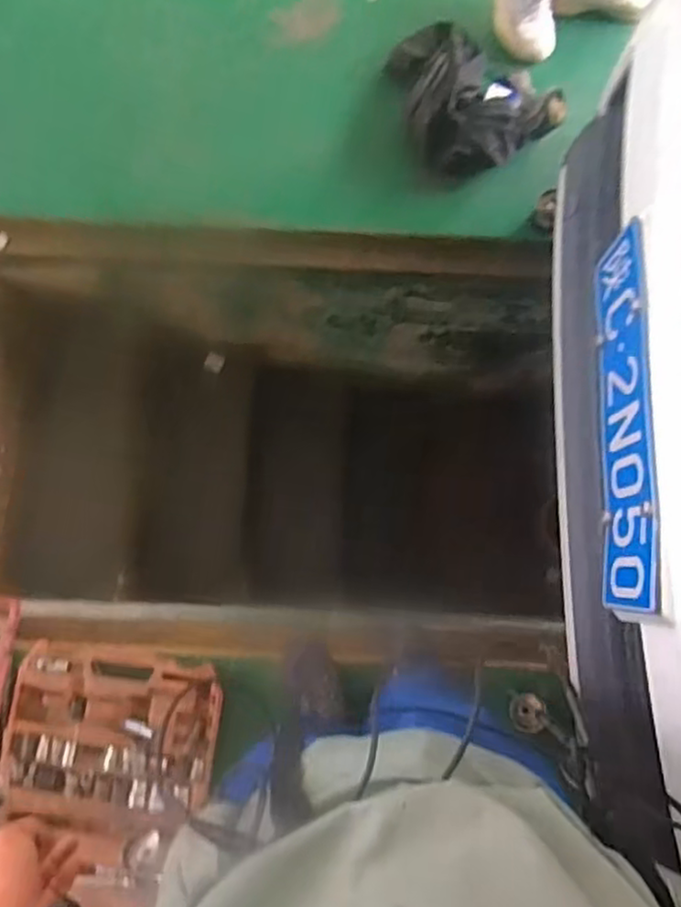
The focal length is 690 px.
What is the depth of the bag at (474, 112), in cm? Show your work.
Opposite edges: (413, 151), (562, 90)
Real span ~ 35.1 cm
Apparent span = sqrt((562 - 413)**2 + (151 - 90)**2) = 161 px
Depth = focal length * real span / apparent span = 690 * 35.1 / 161 = 150.4 cm
